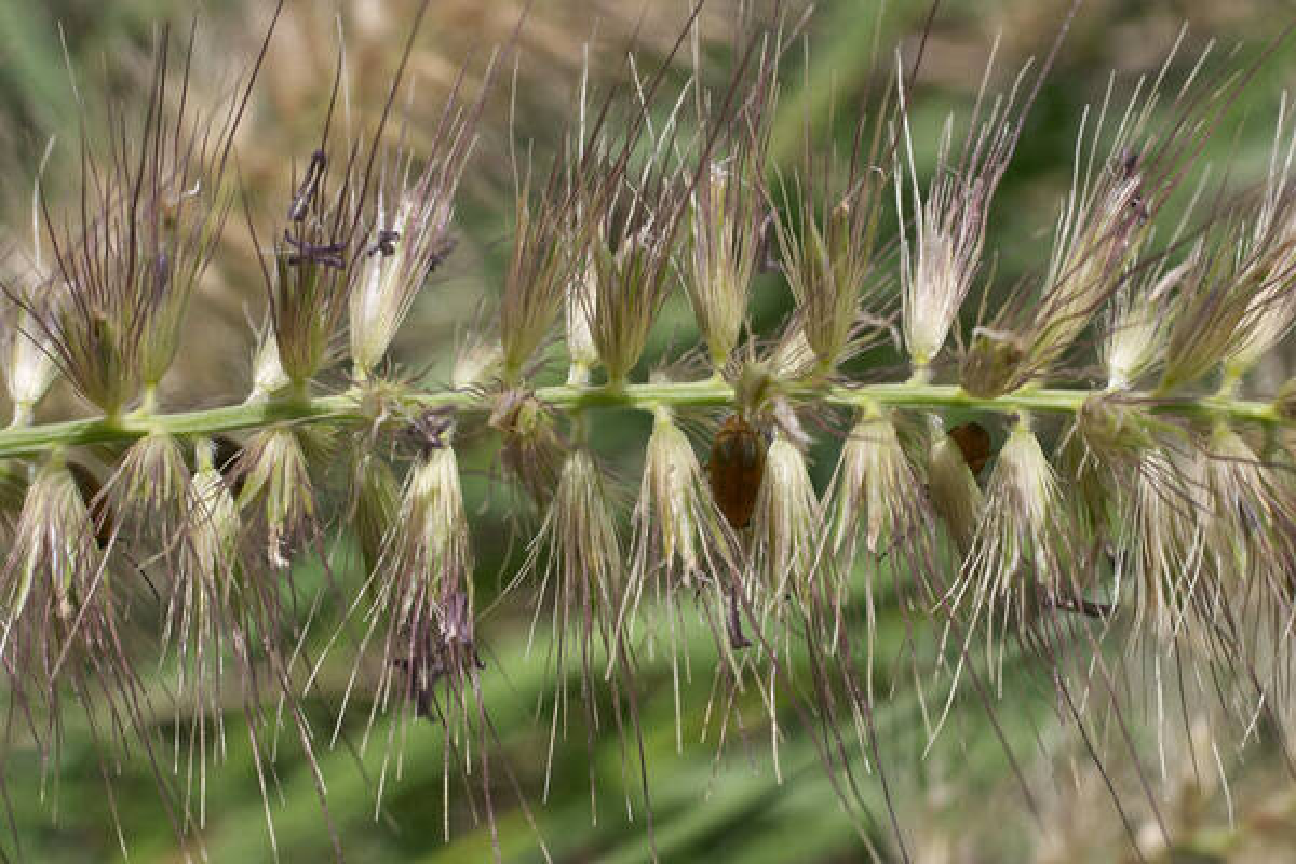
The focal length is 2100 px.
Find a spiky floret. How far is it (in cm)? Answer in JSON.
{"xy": [137, 243], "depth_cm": 9.0}
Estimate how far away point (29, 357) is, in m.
0.09
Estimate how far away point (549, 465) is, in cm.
9.1
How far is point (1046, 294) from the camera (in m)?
0.09
